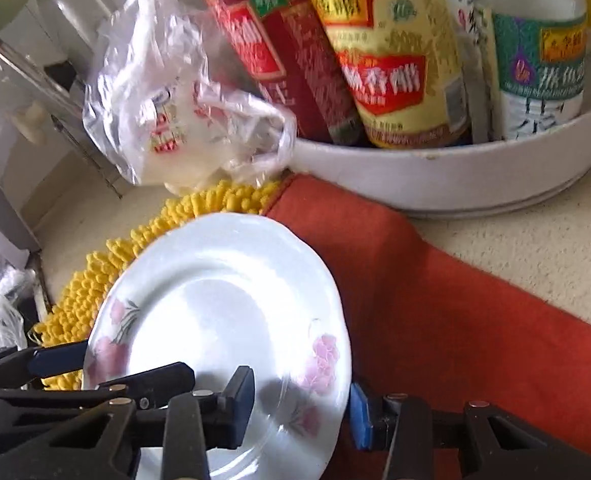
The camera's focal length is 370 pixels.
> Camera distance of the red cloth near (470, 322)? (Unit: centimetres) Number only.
17.5
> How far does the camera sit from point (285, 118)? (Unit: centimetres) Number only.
17.8
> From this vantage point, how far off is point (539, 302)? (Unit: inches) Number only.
6.5
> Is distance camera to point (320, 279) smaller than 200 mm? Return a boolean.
True
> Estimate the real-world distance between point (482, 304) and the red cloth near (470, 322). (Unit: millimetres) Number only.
13
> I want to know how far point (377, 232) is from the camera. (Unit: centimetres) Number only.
20.8
